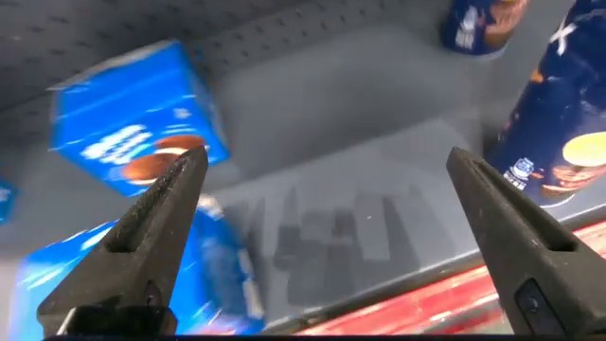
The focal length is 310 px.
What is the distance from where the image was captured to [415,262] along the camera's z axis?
234 millimetres

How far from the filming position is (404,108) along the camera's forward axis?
0.305 metres

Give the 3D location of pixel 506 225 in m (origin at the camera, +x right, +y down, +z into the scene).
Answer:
(0.057, 0.014, 0.088)

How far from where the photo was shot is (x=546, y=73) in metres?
0.170

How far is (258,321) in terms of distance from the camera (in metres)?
0.219

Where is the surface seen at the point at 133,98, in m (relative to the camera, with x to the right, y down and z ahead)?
(-0.131, -0.059, 0.237)

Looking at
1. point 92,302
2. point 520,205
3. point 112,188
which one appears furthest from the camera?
point 112,188

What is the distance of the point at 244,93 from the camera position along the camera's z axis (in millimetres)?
346

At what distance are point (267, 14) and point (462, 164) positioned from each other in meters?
0.310

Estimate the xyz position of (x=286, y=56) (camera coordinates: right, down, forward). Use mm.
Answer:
(-20, -139, 365)

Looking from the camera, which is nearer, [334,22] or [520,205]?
[520,205]

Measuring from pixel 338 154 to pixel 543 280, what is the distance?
0.732 feet

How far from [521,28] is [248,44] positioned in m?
0.307

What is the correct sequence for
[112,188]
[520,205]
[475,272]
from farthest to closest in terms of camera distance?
[112,188] → [475,272] → [520,205]

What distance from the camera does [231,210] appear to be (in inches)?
10.96

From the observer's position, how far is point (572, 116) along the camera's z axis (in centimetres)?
16.7

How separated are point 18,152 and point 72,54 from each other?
13.8cm

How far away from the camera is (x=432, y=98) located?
0.306 metres

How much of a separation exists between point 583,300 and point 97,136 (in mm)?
285

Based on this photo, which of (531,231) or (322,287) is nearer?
(531,231)

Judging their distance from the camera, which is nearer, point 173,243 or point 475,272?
point 173,243

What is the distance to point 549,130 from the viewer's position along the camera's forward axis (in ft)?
0.599

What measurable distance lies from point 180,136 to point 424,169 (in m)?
0.215
